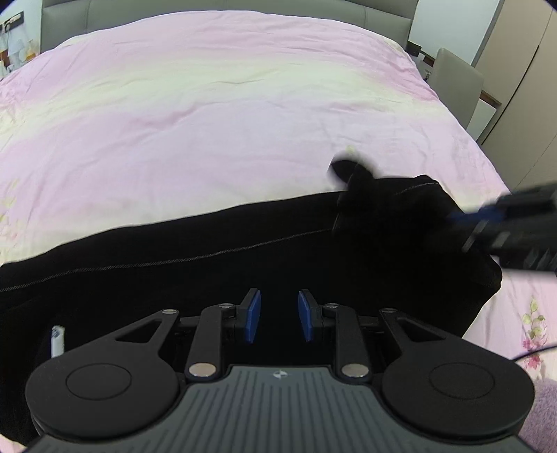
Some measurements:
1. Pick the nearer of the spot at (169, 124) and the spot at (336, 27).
spot at (169, 124)
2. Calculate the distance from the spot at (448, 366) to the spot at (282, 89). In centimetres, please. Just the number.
53.7
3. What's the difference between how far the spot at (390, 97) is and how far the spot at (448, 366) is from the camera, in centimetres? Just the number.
52.9
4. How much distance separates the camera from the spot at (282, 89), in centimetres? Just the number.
47.5
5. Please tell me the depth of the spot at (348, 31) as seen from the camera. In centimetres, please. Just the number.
67.1
